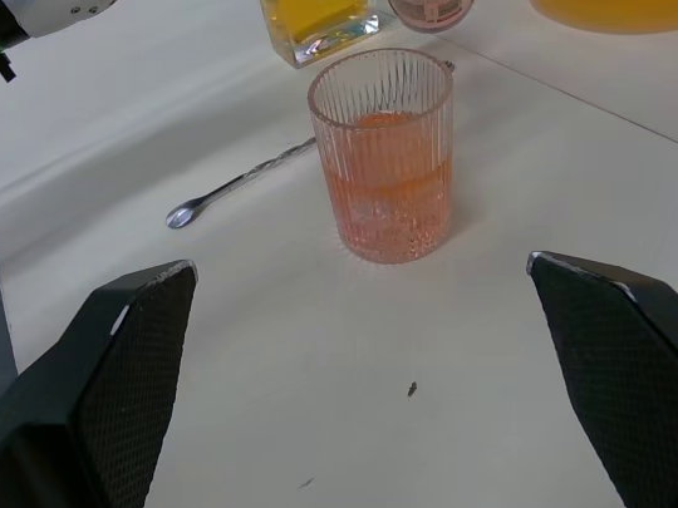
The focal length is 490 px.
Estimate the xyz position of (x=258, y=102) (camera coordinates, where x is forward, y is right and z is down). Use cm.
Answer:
(41.0, -6.8, -12.8)

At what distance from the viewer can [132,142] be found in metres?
0.399

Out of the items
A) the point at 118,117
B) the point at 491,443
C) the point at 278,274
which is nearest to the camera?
the point at 491,443

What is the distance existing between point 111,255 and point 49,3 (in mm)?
152

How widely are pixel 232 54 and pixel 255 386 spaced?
1.143ft

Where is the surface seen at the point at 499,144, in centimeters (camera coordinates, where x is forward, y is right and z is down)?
(33.3, 10.7, -7.4)

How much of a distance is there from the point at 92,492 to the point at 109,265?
0.281 m

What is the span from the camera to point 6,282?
31.5 cm

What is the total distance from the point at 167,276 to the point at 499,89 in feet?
1.147

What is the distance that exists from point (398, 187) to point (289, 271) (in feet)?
0.284

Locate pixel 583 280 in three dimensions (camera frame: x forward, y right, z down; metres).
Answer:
(0.087, 0.042, 0.004)

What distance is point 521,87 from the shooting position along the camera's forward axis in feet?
1.217

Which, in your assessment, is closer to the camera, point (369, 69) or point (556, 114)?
point (369, 69)

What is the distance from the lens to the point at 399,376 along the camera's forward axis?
0.791ft

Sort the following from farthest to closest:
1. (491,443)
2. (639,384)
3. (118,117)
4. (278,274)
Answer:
1. (118,117)
2. (278,274)
3. (491,443)
4. (639,384)

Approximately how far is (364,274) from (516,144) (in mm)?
141

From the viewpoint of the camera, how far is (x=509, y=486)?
0.668 ft

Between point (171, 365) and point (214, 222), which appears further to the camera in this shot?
point (214, 222)

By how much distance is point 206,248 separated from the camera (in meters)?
0.311

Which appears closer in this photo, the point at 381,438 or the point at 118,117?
the point at 381,438

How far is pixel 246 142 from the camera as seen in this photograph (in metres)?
0.377

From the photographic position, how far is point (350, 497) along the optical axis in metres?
0.210

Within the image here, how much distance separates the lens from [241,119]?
1.301 feet
